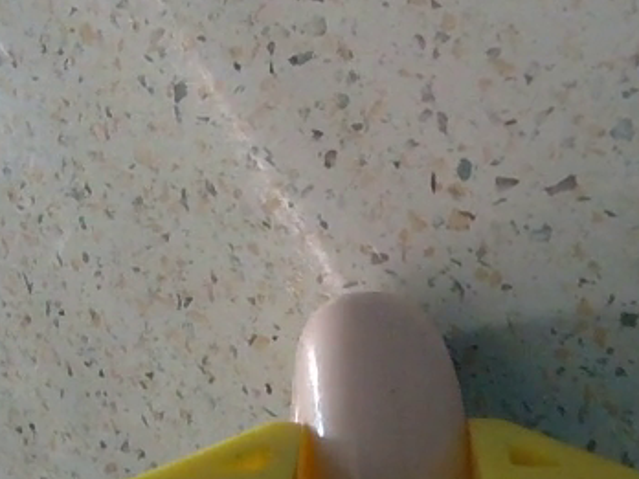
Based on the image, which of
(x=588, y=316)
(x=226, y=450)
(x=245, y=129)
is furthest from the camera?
(x=245, y=129)

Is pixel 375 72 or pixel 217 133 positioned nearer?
pixel 375 72

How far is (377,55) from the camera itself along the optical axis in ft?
0.378

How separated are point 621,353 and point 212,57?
0.285 ft

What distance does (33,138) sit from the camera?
0.164 meters

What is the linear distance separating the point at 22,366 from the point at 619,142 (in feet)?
0.493

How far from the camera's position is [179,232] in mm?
147

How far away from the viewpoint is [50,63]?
0.156 metres

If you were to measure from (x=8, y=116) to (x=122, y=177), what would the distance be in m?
0.037

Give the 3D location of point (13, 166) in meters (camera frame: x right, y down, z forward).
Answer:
(-0.070, -0.017, 0.170)

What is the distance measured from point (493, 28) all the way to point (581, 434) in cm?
6.4

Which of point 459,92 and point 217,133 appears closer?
point 459,92

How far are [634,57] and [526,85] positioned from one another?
0.016 metres

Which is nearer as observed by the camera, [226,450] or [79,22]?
[226,450]

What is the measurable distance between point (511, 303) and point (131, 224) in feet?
0.268

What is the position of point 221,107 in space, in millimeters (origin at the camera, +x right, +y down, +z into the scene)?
(-18, -25, 134)

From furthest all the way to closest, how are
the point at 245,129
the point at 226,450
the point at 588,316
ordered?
the point at 245,129
the point at 588,316
the point at 226,450

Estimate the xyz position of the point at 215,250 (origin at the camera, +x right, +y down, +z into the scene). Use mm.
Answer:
(-20, 2, 143)

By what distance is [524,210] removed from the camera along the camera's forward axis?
108 millimetres

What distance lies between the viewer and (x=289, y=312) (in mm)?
136

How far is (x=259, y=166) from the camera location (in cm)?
13.3

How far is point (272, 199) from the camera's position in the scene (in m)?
0.133

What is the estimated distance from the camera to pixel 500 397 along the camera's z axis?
4.61 inches
